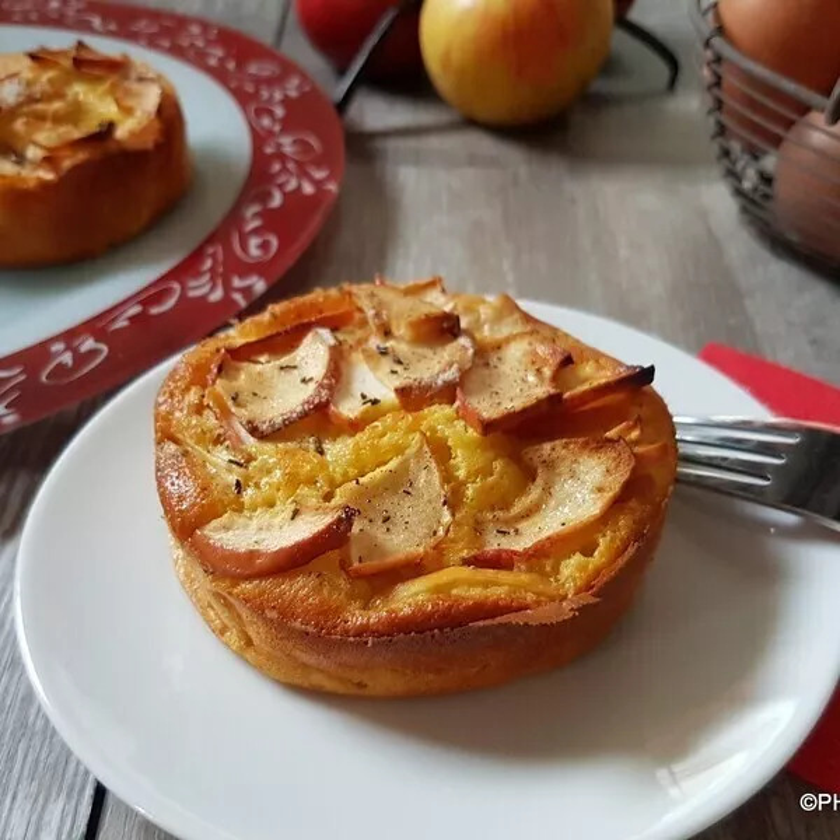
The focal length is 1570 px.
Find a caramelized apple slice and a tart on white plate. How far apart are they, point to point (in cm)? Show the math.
Caramelized apple slice: at (270, 539), depth ≈ 30.6 cm
Tart on white plate: at (408, 489), depth ≈ 31.7 cm
Offset in the image plane ≈ 2.8 cm
Depth offset = 31.7 - 30.6 = 1.1 cm
Distance = √(offset in the image plane² + depth offset²) = √(2.8² + 1.1²) = 3.0 cm
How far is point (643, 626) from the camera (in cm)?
32.1
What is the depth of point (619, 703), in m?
0.306
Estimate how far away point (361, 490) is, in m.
0.316
